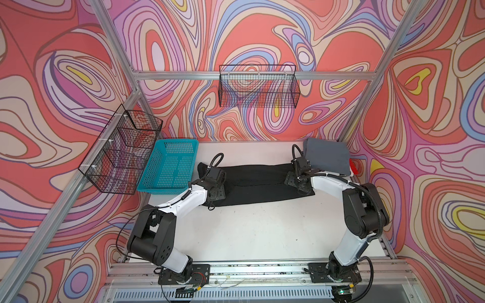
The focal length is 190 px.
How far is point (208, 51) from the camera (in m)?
0.873
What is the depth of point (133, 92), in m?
0.949
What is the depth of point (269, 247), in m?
0.820
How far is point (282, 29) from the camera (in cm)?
81.4
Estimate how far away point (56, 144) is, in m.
0.556
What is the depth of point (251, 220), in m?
0.906
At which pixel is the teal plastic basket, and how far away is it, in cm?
(168, 166), 111.2 cm
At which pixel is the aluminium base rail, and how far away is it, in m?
(118, 274), 0.758 m
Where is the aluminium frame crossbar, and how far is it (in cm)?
(137, 75), 91.1 cm
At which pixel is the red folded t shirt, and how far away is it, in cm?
(355, 169), 106.8 cm
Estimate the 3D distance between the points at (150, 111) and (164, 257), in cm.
87.5
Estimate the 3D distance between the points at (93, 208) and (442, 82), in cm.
131.7
